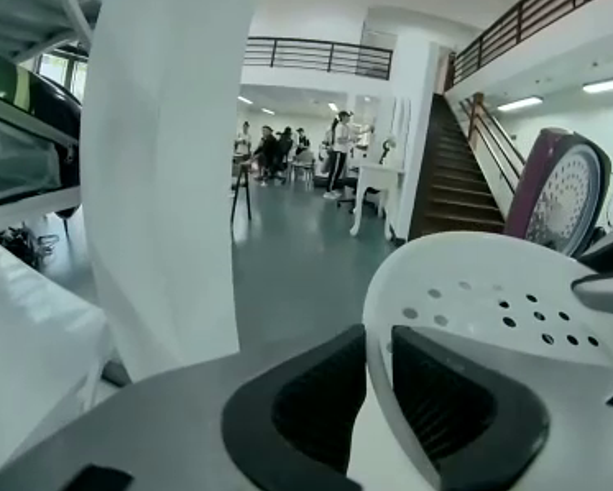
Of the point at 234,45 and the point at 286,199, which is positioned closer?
the point at 234,45

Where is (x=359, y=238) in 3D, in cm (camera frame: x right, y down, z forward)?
(55.3, -6.5, 259.9)

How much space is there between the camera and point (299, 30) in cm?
451.7

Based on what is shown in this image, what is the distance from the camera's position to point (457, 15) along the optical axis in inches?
133.05

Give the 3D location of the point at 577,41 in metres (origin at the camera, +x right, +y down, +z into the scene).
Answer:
(2.503, -1.961, 0.940)

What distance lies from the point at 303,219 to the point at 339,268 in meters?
1.181

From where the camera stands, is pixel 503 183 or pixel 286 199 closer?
pixel 503 183

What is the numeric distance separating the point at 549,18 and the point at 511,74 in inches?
37.73

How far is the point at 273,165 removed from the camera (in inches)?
192.31

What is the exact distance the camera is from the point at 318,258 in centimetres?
220.6

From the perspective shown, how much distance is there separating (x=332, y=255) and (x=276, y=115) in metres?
4.619

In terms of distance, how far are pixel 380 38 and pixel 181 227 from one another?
633.6 cm

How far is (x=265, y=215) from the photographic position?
3.095m

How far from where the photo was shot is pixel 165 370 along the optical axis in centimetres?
52.7

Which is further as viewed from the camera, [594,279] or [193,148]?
[193,148]

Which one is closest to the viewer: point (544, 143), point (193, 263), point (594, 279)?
point (594, 279)

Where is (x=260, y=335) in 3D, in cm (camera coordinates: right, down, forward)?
(-26.6, 50.3, 140.5)

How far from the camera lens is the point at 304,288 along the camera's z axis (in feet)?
5.931

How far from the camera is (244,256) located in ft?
7.157

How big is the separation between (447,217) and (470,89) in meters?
2.946

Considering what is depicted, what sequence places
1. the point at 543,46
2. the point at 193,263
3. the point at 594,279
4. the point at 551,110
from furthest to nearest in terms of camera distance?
1. the point at 551,110
2. the point at 543,46
3. the point at 193,263
4. the point at 594,279

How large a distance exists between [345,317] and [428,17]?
6.519m

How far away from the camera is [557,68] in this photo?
59.18 inches
